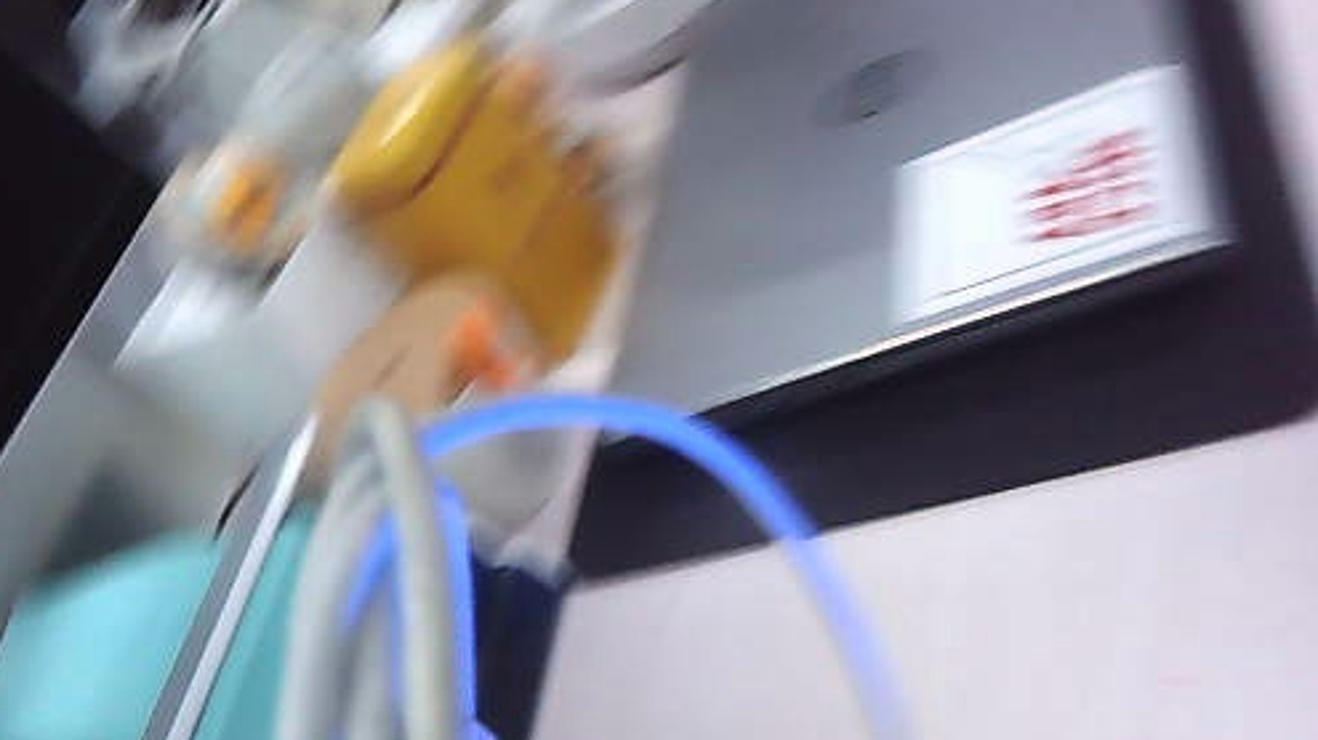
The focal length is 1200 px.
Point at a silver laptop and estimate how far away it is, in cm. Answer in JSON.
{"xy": [935, 137], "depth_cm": 46.9}
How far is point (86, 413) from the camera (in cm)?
65.9
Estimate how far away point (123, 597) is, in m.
0.485
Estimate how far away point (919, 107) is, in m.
0.487
